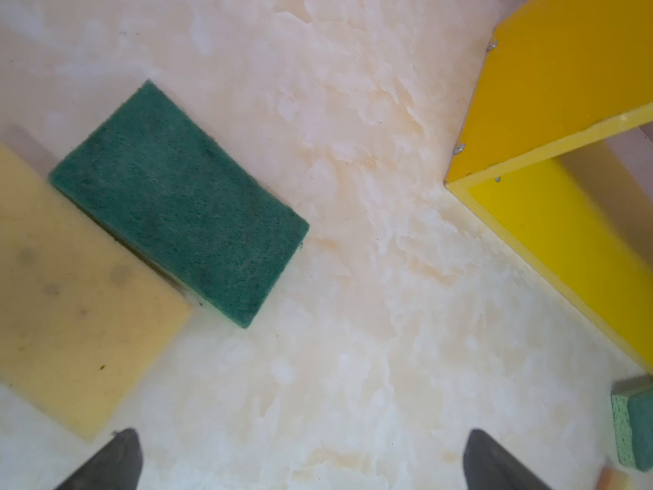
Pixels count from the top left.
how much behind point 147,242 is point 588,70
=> 8.0 cm.
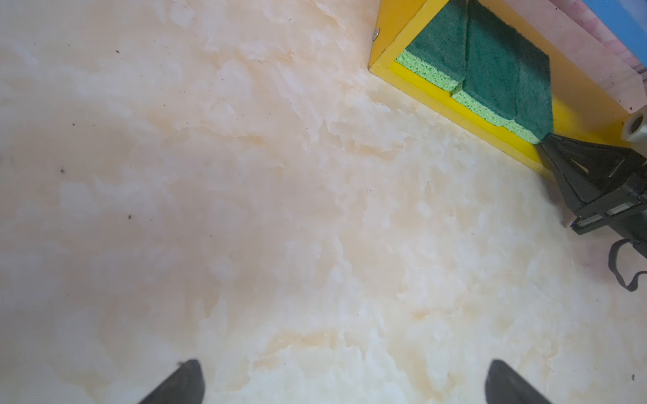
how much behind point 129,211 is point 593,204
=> 11.3 cm.
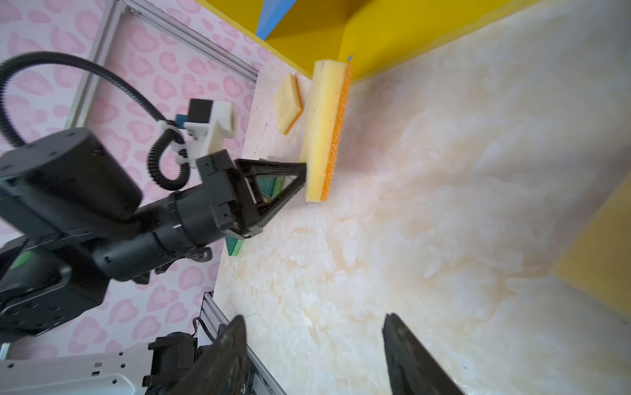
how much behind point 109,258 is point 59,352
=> 34.0 cm.
